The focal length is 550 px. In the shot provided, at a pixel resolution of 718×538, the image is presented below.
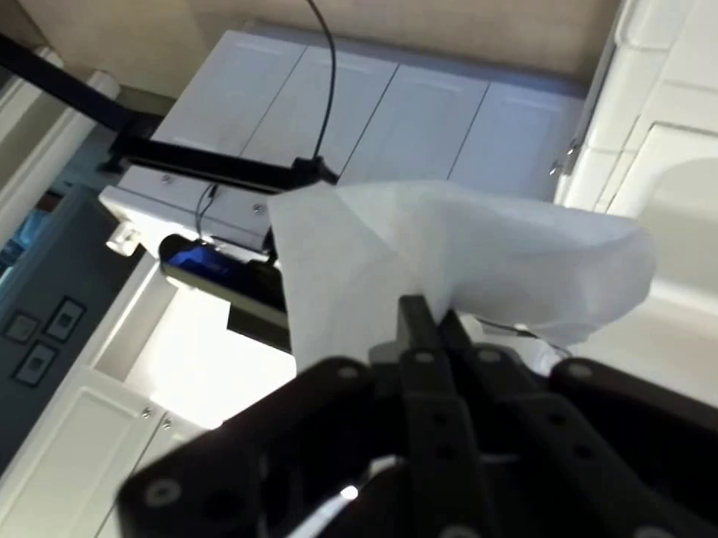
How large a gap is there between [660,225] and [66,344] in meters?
6.450

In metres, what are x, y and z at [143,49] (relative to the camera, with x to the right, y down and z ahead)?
(-1.050, -1.069, 2.619)

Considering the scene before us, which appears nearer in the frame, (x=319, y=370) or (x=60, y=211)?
(x=319, y=370)

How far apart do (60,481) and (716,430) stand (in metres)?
2.026

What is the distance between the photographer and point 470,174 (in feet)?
5.535

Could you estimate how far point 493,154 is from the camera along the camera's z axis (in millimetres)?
1717

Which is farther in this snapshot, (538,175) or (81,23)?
(81,23)

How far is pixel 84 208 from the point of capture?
6082 millimetres

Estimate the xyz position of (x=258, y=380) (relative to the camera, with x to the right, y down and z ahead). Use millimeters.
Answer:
(-414, 459, 2231)

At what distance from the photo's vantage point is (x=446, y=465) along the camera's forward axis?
8.6cm

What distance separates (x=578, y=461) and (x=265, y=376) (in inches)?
87.61

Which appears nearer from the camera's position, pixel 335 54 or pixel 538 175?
pixel 538 175

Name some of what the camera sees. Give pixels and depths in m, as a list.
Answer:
- white tissue (485,254): 0.171 m

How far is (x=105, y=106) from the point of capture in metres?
0.592

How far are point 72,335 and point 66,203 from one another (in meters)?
1.506

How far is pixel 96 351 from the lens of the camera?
2.349m

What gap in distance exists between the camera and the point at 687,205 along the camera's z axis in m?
0.964

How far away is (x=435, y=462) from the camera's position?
8.7 cm
